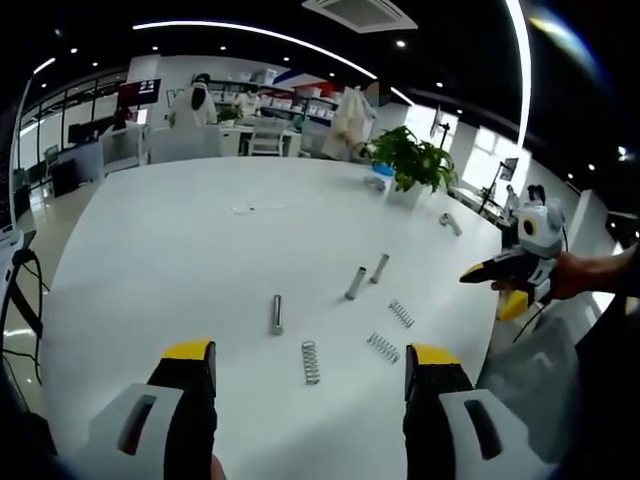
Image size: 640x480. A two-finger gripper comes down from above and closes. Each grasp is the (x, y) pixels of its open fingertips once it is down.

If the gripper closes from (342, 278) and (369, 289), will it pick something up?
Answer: Yes

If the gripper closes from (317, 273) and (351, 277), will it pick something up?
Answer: No

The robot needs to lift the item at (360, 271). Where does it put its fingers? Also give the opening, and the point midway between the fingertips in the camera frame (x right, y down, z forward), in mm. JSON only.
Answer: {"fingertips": [[345, 282], [365, 286]], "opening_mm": 32, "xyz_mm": [62, 54, 314]}

